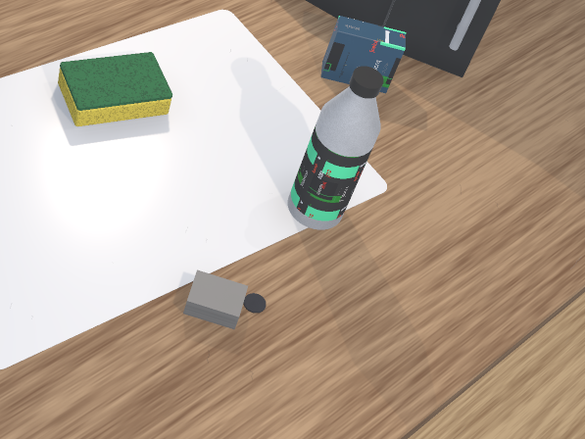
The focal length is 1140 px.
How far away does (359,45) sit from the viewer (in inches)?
50.97

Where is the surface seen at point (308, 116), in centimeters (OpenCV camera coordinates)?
(1.8, -11.7, 129.1)

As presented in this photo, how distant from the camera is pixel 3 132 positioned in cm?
116.6

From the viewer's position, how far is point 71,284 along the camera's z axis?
42.12 inches

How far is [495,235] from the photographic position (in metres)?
1.25

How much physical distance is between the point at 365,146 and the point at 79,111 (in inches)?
12.00

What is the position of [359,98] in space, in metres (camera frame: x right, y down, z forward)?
(0.063, -0.114, 1.066)

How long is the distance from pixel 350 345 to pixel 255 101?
328mm

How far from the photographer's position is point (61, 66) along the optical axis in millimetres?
1202

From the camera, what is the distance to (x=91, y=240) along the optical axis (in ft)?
3.63

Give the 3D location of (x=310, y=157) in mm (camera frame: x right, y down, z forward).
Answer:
(18, -62, 1130)

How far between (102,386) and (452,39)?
0.59 meters

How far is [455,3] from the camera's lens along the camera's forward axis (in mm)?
1322

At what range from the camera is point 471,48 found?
1361 millimetres

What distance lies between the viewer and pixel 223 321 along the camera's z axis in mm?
1078
